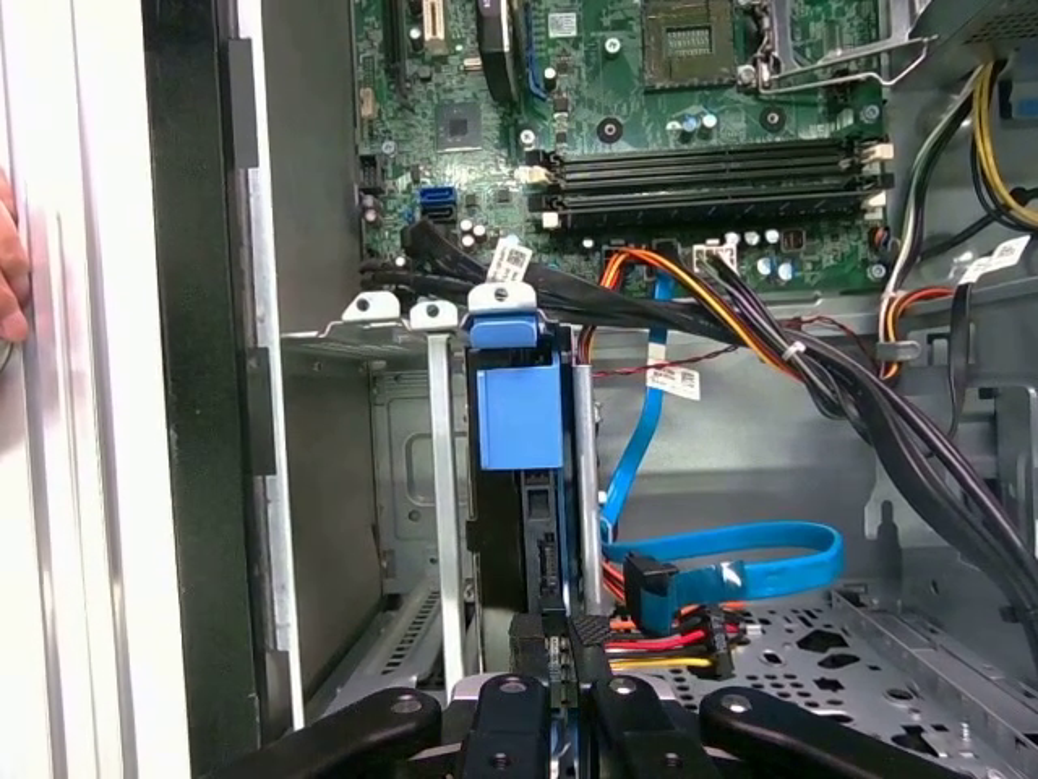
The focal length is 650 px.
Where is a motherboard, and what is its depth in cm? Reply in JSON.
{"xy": [578, 129], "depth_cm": 30.3}
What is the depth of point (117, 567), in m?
0.343
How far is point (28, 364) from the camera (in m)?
0.344
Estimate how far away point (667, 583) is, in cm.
17.1
